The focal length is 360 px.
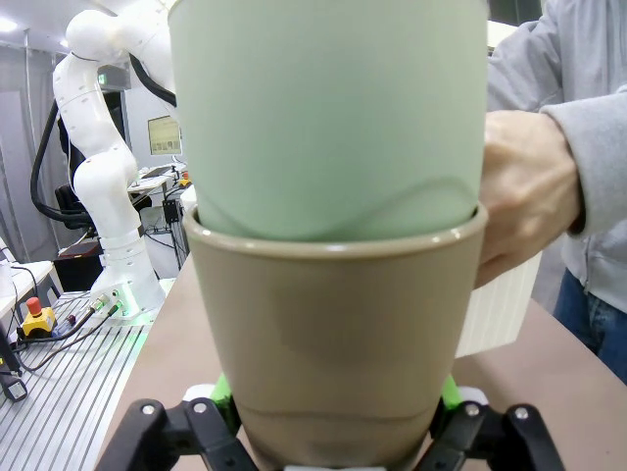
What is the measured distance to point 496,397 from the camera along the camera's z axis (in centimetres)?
28.2

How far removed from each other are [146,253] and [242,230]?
0.881 metres

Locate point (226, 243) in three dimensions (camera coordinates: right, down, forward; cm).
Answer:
(-1.5, -0.1, 6.8)

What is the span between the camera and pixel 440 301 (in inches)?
2.79

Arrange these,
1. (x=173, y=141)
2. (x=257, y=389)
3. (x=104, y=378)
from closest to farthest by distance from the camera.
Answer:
1. (x=257, y=389)
2. (x=104, y=378)
3. (x=173, y=141)

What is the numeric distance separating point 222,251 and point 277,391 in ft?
0.121

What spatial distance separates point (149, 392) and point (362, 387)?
41.4 cm

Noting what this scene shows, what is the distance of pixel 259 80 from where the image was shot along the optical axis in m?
0.057

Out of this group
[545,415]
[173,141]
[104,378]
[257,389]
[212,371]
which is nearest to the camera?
[257,389]

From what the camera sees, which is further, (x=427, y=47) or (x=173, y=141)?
(x=173, y=141)

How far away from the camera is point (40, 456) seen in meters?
0.436

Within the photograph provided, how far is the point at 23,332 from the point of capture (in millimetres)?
746

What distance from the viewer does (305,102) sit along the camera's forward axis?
5.7 cm

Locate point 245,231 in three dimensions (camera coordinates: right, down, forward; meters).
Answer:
(-0.012, -0.003, 0.070)

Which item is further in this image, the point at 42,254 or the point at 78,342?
the point at 42,254

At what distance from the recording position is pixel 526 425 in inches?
3.02

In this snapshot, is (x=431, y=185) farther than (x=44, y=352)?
No

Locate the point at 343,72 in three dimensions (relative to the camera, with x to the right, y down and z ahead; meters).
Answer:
(0.006, -0.029, 0.054)

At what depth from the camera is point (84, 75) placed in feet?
2.014

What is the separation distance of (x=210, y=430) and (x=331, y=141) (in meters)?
0.080

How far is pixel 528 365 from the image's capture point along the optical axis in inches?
11.95

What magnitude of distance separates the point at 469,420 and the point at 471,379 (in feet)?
0.883
